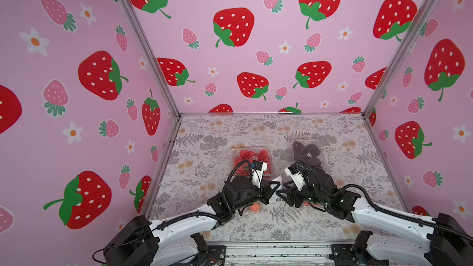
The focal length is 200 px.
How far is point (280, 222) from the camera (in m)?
0.838
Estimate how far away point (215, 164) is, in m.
1.020
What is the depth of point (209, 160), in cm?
103.2
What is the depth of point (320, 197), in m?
0.654
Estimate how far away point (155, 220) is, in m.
0.846
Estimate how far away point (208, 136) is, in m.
1.130
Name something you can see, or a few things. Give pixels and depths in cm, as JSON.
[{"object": "aluminium front rail", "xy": [248, 262], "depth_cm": 74.6}]
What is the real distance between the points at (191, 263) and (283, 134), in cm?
73.6
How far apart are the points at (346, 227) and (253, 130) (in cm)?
66.1
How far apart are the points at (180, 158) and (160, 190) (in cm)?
18.1
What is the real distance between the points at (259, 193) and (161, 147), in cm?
72.1
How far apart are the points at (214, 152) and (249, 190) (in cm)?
51.3
